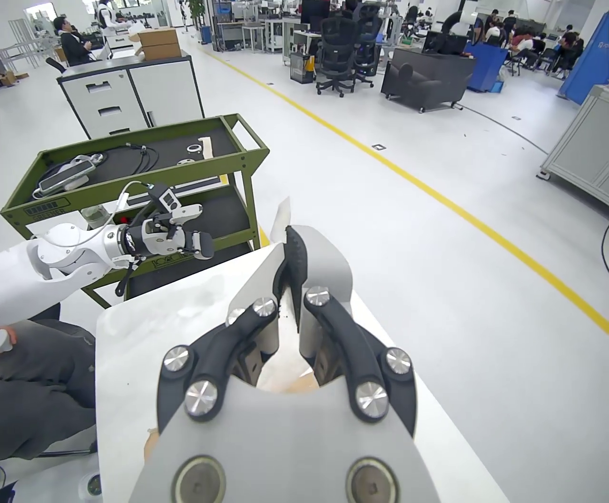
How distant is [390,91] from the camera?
313.9 centimetres

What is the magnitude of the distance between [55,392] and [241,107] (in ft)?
10.527

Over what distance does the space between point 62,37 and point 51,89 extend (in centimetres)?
132.3

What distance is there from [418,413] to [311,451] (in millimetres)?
485

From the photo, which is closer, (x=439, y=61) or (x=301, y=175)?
(x=301, y=175)

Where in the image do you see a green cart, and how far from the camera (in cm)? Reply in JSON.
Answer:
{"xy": [48, 208], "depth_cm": 54.3}

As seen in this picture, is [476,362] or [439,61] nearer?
[476,362]

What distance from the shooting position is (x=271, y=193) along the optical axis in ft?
5.737

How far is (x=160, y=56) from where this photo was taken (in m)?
1.203

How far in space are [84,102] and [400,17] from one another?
4.422 meters

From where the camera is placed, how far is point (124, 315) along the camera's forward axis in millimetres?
524

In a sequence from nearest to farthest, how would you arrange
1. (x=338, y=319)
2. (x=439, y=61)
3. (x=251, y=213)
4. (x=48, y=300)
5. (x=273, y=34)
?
1. (x=338, y=319)
2. (x=48, y=300)
3. (x=251, y=213)
4. (x=439, y=61)
5. (x=273, y=34)

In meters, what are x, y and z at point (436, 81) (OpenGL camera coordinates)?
(1.783, 1.981, -2.668)

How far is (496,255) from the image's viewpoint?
134.9cm

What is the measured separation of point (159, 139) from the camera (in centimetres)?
83.7

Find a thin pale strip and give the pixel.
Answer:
(280, 214)

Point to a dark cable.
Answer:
(142, 153)

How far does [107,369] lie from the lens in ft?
1.467

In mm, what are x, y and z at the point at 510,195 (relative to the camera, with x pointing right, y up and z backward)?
(1807, 369, -1747)

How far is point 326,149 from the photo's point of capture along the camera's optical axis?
86.89 inches
